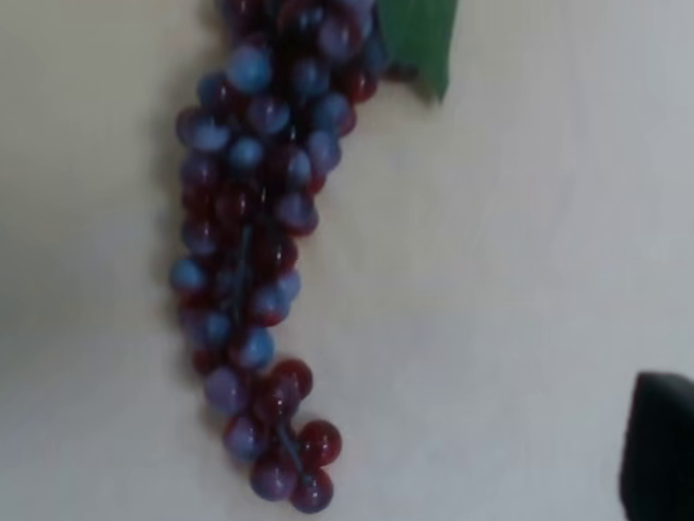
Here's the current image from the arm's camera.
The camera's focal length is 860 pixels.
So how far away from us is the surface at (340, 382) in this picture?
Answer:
The surface at (340, 382) appears at a camera distance of 35.8 centimeters.
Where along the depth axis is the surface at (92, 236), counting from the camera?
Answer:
The surface at (92, 236) lies at roughly 36.0 centimeters from the camera.
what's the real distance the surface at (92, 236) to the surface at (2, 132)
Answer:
The vector from the surface at (92, 236) to the surface at (2, 132) has a length of 5.9 centimeters.
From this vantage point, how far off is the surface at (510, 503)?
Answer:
The range from the camera to the surface at (510, 503) is 35.5 centimeters.
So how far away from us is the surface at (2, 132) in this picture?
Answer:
The estimated depth of the surface at (2, 132) from the camera is 36.6 centimeters.
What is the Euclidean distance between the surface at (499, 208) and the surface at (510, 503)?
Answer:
Straight-line distance, the surface at (499, 208) to the surface at (510, 503): 12.4 centimeters.
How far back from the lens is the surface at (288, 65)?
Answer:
The surface at (288, 65) is at a depth of 33.6 centimeters.
